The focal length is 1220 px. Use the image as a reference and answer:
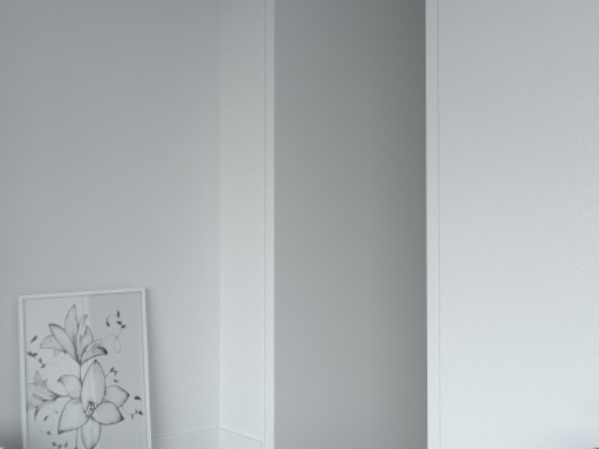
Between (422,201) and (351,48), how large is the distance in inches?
34.1

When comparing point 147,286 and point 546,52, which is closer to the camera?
point 546,52

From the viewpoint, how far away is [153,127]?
5.58m

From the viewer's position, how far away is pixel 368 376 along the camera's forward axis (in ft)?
19.5

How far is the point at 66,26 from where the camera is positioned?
527 centimetres

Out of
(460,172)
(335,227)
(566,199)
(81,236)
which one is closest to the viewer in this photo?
(566,199)

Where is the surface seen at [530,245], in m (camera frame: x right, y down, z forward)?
(0.80, 0.07, 4.43)

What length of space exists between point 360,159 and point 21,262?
170 centimetres

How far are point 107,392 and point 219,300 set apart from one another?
75 centimetres

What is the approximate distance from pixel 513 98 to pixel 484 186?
346mm

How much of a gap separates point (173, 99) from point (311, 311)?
116cm

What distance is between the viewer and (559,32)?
4.28m

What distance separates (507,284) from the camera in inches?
178

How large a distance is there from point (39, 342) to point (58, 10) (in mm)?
1451

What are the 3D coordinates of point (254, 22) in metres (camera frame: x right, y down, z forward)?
(-0.20, -0.93, 5.60)

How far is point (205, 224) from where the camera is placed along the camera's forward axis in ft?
19.0

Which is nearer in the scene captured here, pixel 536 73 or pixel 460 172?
pixel 536 73

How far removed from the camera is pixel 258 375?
566cm

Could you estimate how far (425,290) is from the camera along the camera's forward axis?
617 cm

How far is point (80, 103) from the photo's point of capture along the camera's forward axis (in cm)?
533

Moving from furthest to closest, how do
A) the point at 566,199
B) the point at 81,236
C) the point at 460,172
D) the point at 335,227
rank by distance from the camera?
the point at 335,227
the point at 81,236
the point at 460,172
the point at 566,199

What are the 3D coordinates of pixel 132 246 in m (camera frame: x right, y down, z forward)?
(-0.76, 0.10, 5.54)

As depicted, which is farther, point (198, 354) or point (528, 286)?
point (198, 354)
